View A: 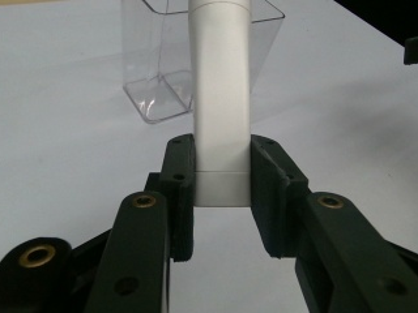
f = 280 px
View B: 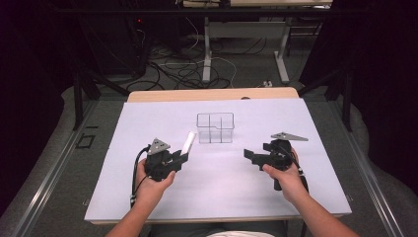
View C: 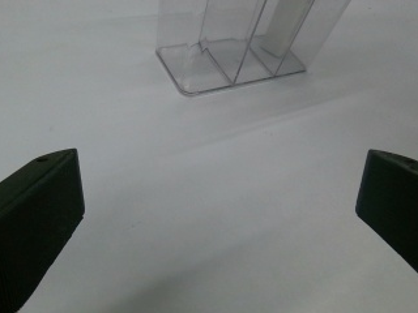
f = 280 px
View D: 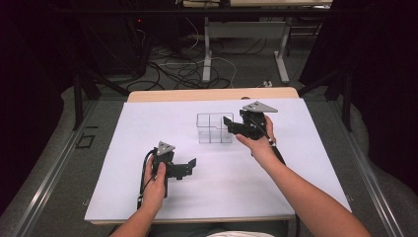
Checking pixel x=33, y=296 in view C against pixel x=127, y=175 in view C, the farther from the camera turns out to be pixel x=127, y=175 in view C.
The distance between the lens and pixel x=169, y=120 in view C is 19.1 centimeters.
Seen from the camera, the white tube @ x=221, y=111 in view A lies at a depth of 9.2 centimeters.
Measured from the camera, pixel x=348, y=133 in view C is 22.4 centimeters away.
